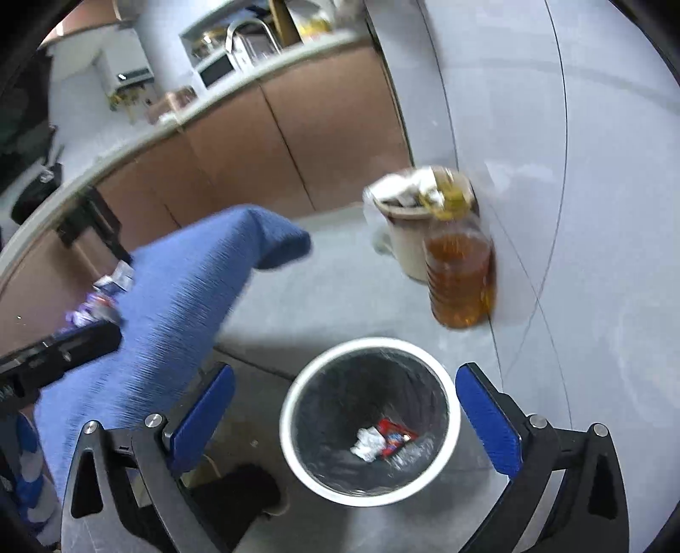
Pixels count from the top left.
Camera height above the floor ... 0.593 meters
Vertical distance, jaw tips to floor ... 0.481 meters
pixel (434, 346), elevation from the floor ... 0.000 meters
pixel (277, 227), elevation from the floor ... 0.411 meters
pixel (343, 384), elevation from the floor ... 0.202 meters
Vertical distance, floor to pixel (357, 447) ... 0.096 meters
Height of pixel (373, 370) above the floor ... 0.210 meters
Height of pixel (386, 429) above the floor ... 0.096 meters
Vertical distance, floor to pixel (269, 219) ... 0.428 meters
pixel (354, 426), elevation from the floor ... 0.092 meters
